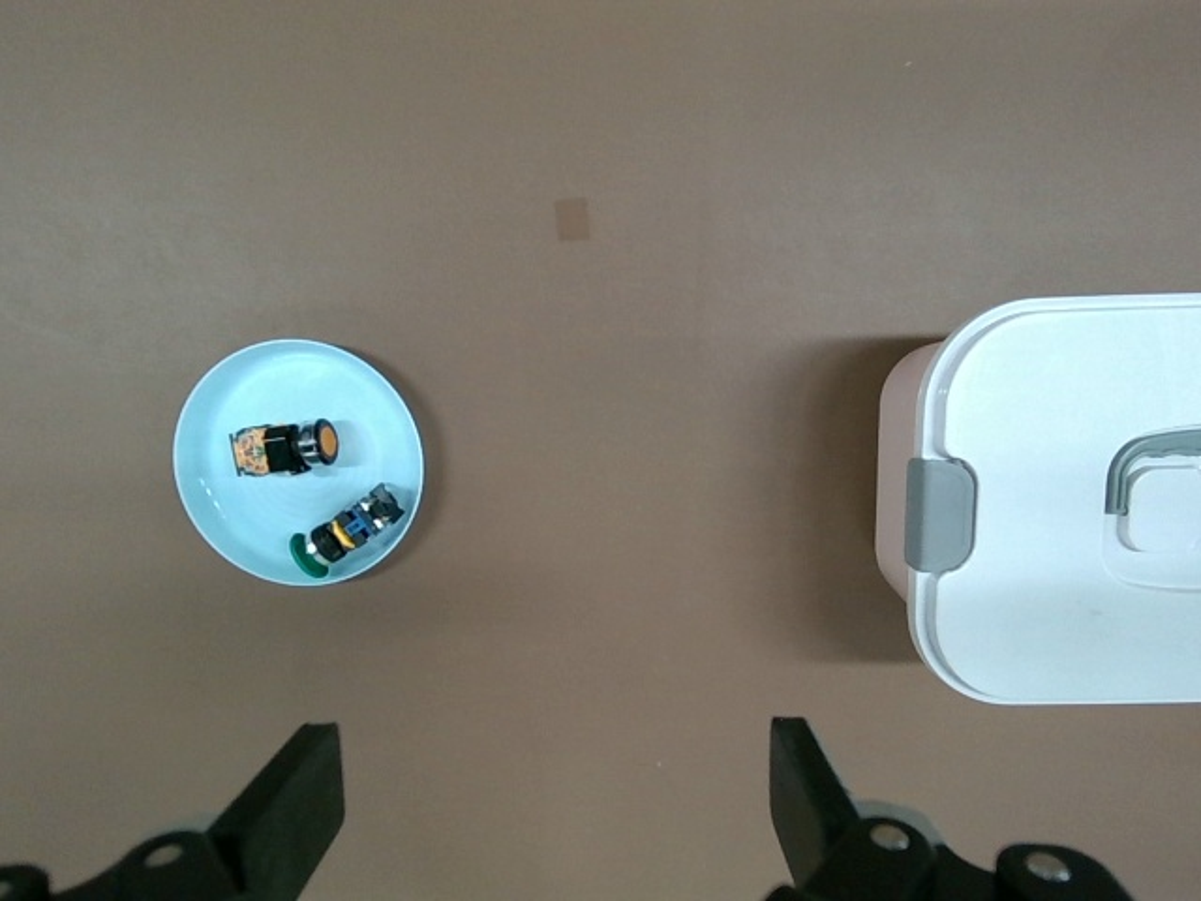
(1) If the camera pans left, does the green-capped switch at column 346, row 532 leave the frame later or earlier than whatever is at the centre right now?
Solution: Later
(2) If the orange switch at column 280, row 447 were pushed a little toward the right edge of the frame, would it get farther from the centre?
Solution: No
(3) If the white lidded box at column 1070, row 488 gets towed away from the middle of the image, which side goes last, left or right?
Solution: Left
